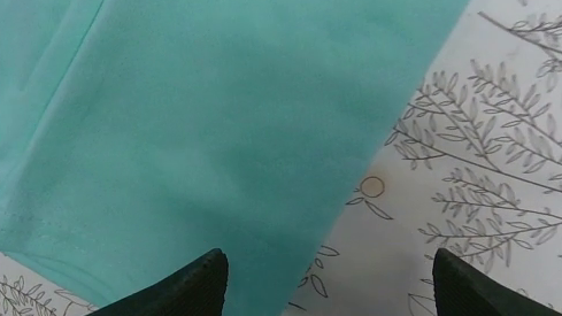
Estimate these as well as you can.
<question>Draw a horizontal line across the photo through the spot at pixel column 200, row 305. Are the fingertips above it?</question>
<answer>Yes</answer>
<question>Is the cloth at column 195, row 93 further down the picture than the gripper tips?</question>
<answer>No</answer>
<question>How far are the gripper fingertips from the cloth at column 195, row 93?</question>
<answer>About 3.1 in</answer>
